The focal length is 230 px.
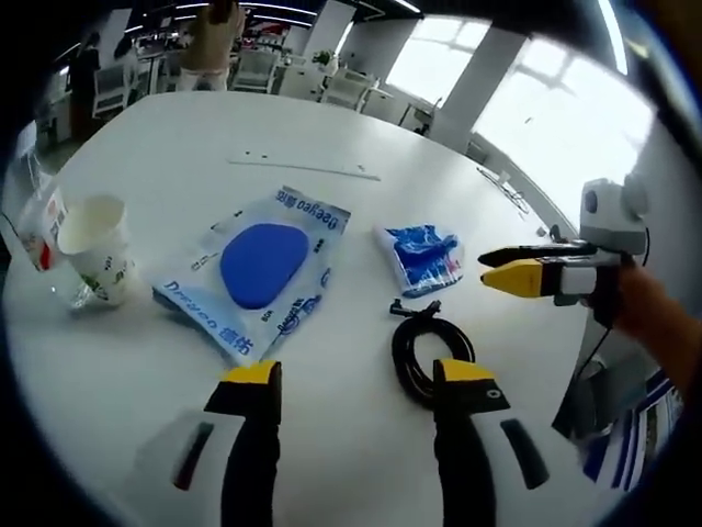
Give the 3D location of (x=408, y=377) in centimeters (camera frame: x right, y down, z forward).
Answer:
(4.7, 10.7, 19.1)

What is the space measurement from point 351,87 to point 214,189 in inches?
108.89

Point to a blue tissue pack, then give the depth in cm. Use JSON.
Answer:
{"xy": [422, 258], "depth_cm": 29.8}

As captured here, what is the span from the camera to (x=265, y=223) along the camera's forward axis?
0.786ft

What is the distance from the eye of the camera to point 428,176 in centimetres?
60.0

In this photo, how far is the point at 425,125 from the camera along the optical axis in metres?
2.51

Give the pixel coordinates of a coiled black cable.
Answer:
(422, 354)

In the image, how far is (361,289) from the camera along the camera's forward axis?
24.9 cm

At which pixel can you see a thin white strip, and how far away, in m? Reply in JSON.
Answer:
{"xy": [307, 167], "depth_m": 0.374}

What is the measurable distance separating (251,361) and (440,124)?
1512 mm

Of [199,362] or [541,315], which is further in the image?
[541,315]

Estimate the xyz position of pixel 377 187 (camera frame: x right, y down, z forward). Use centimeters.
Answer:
(3.9, -14.1, 42.4)

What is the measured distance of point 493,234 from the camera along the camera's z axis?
53.6cm

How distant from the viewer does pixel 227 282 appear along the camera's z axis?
0.18 metres

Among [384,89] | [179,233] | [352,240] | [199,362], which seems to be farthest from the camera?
[384,89]

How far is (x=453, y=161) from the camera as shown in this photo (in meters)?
0.93

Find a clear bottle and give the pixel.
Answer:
[38, 236]

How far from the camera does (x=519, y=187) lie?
1.80 meters

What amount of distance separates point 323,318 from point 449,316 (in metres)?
0.16

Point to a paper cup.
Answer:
[97,247]

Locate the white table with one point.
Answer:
(154, 406)

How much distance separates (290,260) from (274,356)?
0.314ft

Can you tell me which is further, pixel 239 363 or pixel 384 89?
pixel 384 89
